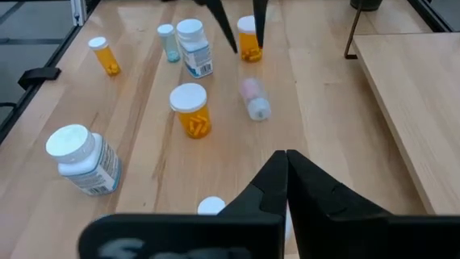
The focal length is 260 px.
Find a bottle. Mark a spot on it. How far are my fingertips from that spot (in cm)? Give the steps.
Where the fingertips would meet: at (284, 158), depth ≈ 10.9 cm
Bottle: at (77, 147), depth ≈ 25.8 cm
Ahead = object depth - fingertip depth = 25.8 - 10.9 = 14.9 cm
Right of the fingertips ≈ -19.2 cm
Down from the fingertips ≈ 1.4 cm
Straight-line distance = sqrt(ahead^2 + right^2 + down^2) = sqrt(14.9^2 + (-19.2)^2 + 1.4^2) = 24.3 cm
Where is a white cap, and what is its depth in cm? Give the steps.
Pixel: (187, 98)
Edge pixels: (169, 98), (207, 98)
Size in the image = 207 - 169 = 38 px
True size ≈ 4.5 cm
Distance from the camera = focal length * true size / size in the image = 260 * 4.5 / 38 = 30.8 cm
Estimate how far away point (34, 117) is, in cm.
38.4
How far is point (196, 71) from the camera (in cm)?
42.4
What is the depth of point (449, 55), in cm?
40.1
